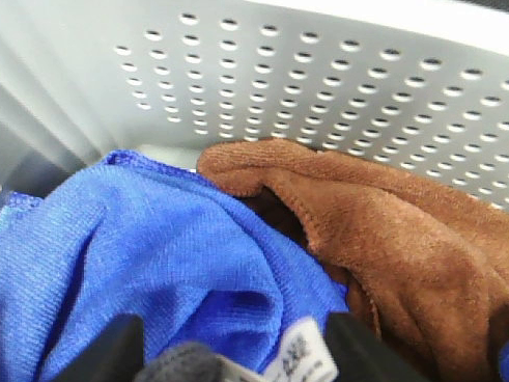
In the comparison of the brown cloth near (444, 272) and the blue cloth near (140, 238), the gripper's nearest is the blue cloth.
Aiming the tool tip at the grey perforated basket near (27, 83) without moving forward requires 61 millimetres to the left and 55 millimetres up.
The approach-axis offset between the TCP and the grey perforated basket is 59 millimetres.
